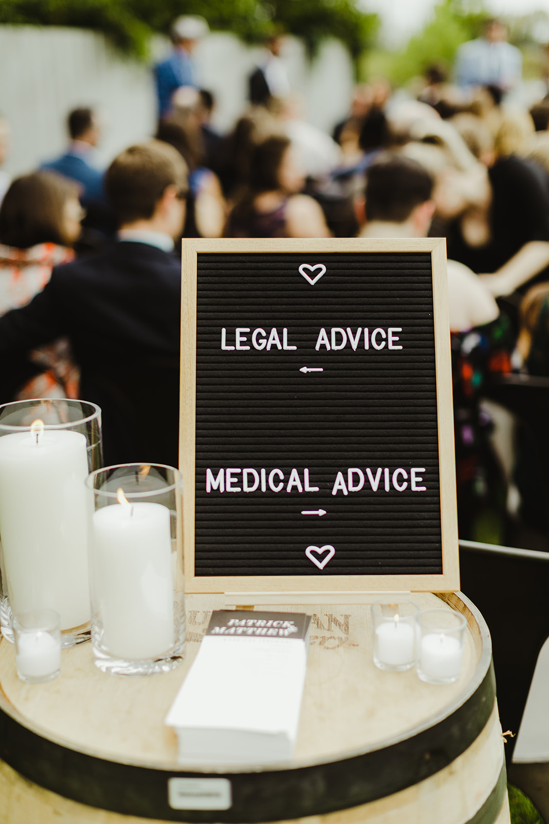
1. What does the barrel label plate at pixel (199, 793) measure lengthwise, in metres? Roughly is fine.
~0.05 metres
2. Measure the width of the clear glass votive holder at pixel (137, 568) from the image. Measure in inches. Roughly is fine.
~3 inches
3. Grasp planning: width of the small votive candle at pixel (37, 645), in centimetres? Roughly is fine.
~4 centimetres
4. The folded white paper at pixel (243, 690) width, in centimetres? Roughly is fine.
~11 centimetres
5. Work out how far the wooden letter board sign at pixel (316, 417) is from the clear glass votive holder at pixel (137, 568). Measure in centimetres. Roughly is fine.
~28 centimetres
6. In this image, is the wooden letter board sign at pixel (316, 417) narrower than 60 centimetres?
yes
